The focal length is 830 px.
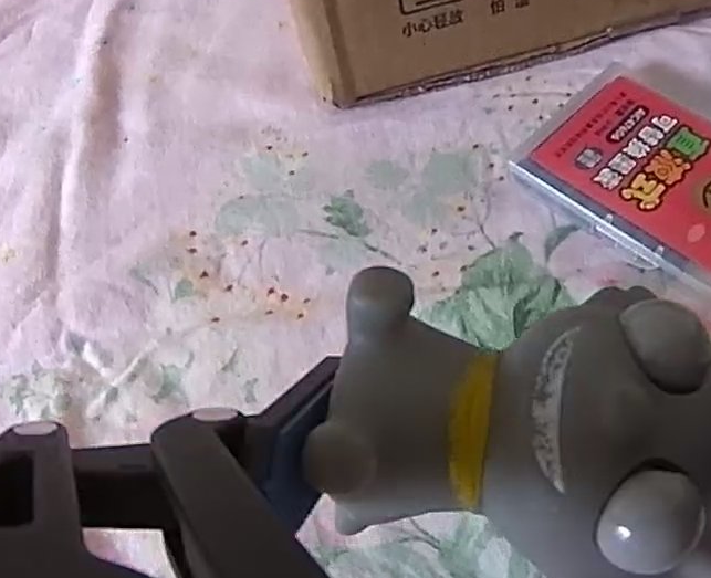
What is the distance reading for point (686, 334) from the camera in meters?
0.113

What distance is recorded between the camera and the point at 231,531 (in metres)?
0.079

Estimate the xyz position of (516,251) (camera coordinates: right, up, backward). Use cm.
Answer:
(4.4, 1.0, -22.3)

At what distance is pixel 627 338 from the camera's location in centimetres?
11.5

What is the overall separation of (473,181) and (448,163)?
0.010m

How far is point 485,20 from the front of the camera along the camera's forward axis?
0.241 metres

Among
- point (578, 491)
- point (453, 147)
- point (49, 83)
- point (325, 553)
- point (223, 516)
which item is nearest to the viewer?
point (223, 516)

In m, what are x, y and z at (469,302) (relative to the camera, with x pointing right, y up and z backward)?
(0.030, -0.004, -0.217)

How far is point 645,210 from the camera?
0.211 meters

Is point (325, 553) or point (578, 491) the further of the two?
point (325, 553)

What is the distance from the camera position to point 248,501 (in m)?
0.085

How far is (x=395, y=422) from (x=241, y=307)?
0.376ft

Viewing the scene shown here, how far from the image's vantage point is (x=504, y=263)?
221 mm

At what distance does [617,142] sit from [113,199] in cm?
15.8

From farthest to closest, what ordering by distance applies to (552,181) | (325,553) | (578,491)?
(552,181) → (325,553) → (578,491)

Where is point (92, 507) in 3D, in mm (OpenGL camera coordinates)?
(-32, -26, -93)

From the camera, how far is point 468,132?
249mm

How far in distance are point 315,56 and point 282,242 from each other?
57 mm

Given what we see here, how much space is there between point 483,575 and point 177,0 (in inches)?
9.46

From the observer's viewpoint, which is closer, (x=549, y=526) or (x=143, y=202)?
(x=549, y=526)

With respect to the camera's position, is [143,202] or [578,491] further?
[143,202]

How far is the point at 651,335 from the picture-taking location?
0.371 ft

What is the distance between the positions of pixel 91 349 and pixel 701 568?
0.561ft
